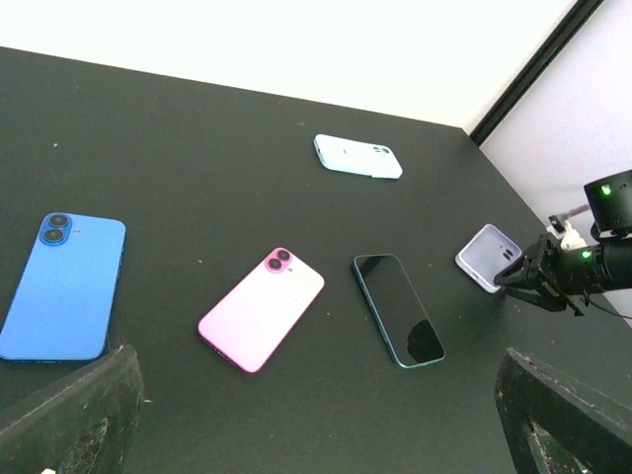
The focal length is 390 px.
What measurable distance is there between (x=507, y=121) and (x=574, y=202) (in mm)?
252

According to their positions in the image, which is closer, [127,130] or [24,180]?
[24,180]

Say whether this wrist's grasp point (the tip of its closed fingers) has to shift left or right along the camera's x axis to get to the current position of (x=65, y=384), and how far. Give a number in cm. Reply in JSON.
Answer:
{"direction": "left", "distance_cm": 4.8}

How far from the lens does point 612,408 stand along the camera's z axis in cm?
6.4

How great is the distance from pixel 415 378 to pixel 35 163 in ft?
1.500

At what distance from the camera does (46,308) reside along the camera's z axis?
1.001ft

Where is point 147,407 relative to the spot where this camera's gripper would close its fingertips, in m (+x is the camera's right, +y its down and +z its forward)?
(-0.132, 0.096, 0.202)

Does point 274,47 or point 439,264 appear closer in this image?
point 439,264

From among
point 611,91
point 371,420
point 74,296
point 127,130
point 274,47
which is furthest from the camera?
point 611,91

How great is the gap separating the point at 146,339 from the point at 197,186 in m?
0.203

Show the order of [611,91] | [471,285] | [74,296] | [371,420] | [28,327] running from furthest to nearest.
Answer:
[611,91]
[471,285]
[371,420]
[74,296]
[28,327]

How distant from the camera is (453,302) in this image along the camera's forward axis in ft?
1.693

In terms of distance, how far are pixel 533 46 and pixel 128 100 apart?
2.627ft

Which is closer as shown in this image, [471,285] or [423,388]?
[423,388]

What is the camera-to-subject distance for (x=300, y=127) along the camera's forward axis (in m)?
0.643

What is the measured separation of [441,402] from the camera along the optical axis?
0.407m

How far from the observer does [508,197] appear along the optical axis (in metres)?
0.784

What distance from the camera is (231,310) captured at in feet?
1.212

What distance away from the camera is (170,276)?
37.6 cm

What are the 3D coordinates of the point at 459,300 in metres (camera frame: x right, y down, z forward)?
(0.192, 0.082, 0.524)

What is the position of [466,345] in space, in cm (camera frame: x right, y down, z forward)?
(18.3, 12.9, 47.4)

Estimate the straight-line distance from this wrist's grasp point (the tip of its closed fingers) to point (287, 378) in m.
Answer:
0.279

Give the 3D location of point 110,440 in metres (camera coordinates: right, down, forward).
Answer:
(-0.045, 0.043, 0.083)

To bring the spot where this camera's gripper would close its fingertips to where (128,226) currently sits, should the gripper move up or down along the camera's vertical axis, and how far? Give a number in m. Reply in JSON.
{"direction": "up", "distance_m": 0.047}

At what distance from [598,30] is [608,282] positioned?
0.597 metres

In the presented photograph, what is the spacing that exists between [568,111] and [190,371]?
87.1cm

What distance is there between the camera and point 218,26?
1.875 ft
